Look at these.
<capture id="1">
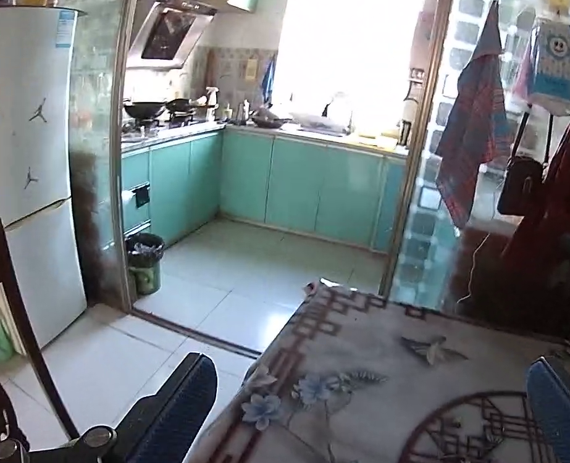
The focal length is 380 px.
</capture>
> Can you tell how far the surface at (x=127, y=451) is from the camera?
approximately 2.8 inches
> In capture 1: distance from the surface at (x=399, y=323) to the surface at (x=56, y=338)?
approximately 65.6 inches
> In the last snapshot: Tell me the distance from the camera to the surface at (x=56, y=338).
approximately 62.6 inches
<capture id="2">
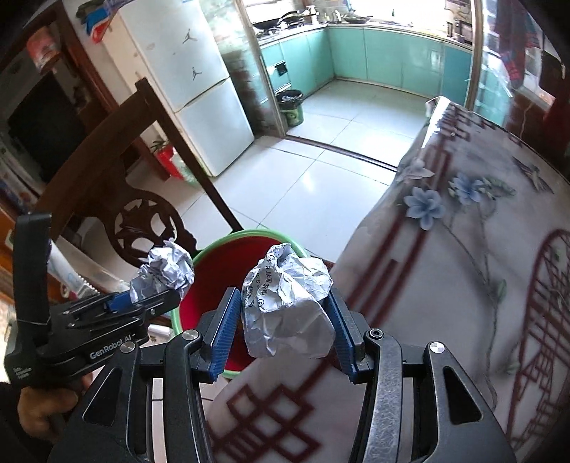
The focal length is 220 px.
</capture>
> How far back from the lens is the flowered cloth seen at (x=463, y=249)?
approximately 7.4 inches
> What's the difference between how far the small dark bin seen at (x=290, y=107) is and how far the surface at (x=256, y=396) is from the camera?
approximately 53.9 inches
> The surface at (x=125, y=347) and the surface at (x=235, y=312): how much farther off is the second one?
approximately 1.8 inches
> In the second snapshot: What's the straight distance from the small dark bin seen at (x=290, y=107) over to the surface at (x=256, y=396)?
approximately 71.2 inches
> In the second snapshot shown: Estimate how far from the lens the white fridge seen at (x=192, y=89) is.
approximately 41.4 inches
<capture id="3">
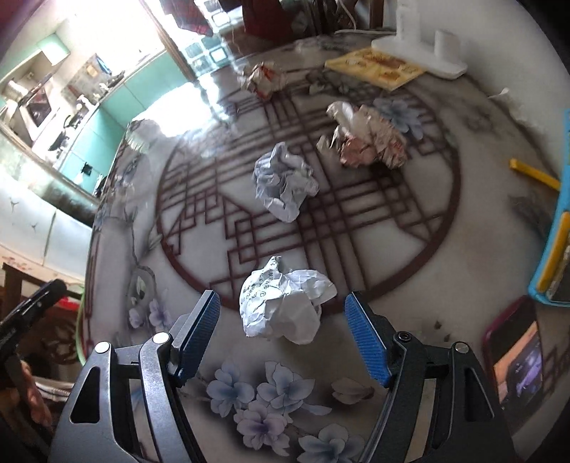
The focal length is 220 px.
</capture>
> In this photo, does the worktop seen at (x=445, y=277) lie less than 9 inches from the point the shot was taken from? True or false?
true
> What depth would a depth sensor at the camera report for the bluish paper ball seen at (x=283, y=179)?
approximately 6.9 inches
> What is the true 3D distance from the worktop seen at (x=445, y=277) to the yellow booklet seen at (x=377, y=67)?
approximately 14.2 inches
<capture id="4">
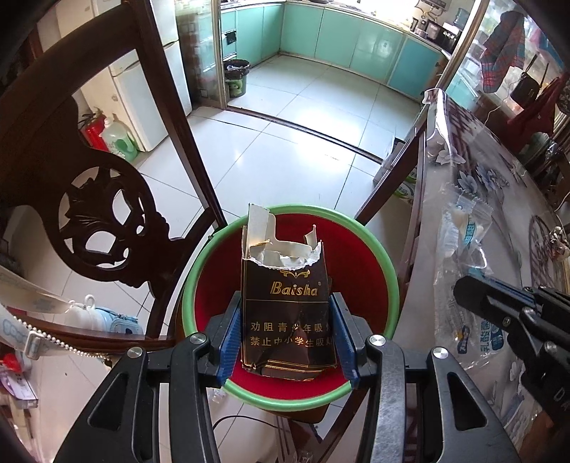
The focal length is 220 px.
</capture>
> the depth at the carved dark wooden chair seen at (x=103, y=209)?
approximately 8.2 inches
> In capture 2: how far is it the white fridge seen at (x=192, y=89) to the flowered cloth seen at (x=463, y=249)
approximately 57.6 inches
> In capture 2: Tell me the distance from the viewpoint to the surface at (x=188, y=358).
approximately 2.6 inches
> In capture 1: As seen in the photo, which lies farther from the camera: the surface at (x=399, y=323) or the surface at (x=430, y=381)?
the surface at (x=399, y=323)
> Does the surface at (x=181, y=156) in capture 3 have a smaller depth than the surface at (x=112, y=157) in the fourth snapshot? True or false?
false
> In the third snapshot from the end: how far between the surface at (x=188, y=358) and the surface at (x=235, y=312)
approximately 1.7 inches
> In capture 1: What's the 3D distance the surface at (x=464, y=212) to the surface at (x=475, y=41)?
approximately 21.0 inches
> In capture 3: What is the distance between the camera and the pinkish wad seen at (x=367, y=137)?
approximately 7.0 inches
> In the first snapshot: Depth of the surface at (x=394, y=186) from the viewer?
approximately 99.2 inches
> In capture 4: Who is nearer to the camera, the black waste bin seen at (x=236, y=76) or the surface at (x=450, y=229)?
the surface at (x=450, y=229)
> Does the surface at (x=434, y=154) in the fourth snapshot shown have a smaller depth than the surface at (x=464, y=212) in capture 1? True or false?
true
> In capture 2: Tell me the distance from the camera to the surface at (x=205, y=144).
approximately 52.9 inches
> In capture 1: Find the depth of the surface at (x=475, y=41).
approximately 36.8 inches
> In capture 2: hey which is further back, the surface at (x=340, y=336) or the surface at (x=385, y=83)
the surface at (x=385, y=83)
